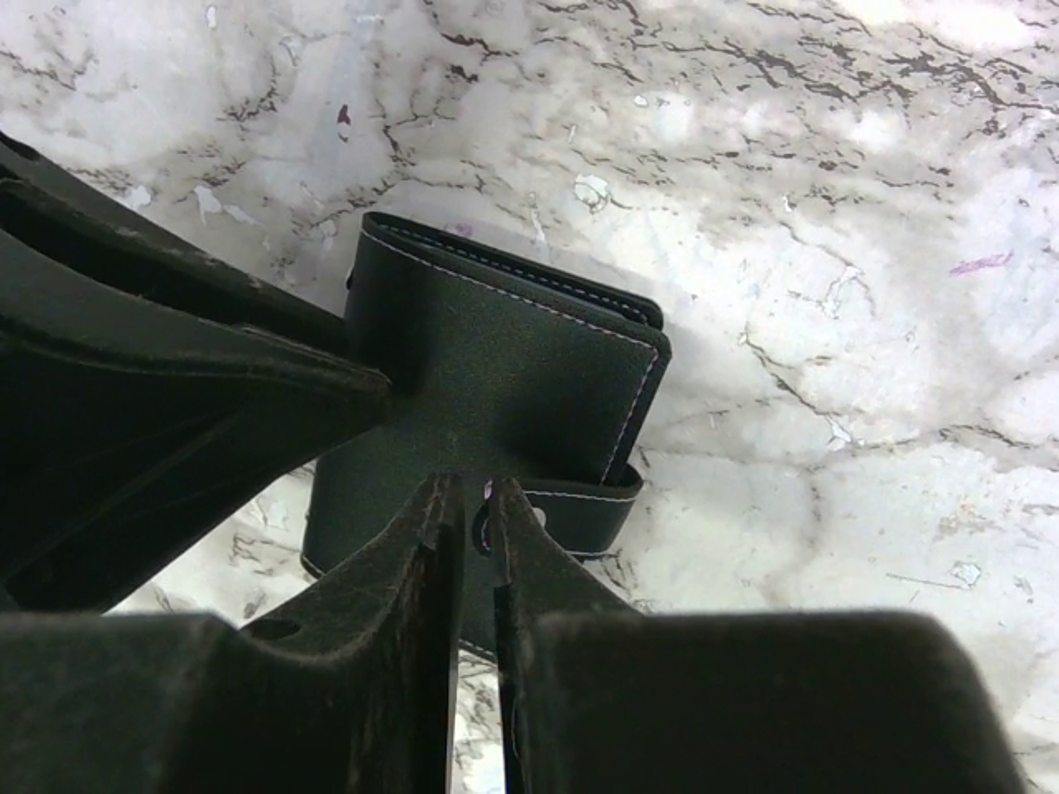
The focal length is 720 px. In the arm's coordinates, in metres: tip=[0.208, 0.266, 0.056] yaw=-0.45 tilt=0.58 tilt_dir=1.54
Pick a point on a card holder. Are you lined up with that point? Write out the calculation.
Card holder: at (523, 351)
Where the gripper would land: (509, 440)
Error right in the picture ~ 0.003 m
Error up in the picture ~ 0.023 m
Picture right, in the arm's axes = (cos(yaw), sin(yaw)) = (cos(-0.45), sin(-0.45)) = (0.900, -0.435)
Picture up, in the arm's axes = (-sin(yaw), cos(yaw)) = (0.435, 0.900)
Move = error right * picture right + error up * picture up = 0.003 * (0.900, -0.435) + 0.023 * (0.435, 0.900) = (0.013, 0.019) m
New position = tip + move = (0.208, 0.266) + (0.013, 0.019) = (0.221, 0.285) m
Length of the move = sqrt(0.013**2 + 0.019**2) = 0.023 m
Lined up (within 0.02 m)? 0.023 >= 0.02, so no
